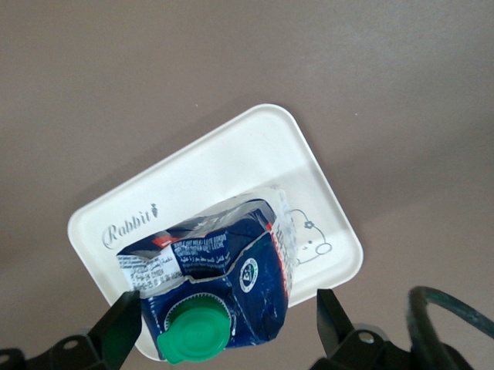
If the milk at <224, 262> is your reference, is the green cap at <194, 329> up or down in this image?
Down
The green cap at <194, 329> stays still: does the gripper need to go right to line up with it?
No
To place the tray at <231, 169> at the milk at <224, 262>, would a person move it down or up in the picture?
Down
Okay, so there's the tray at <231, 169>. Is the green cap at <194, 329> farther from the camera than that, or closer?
Closer
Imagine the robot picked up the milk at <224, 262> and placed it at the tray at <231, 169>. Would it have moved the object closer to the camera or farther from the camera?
Farther
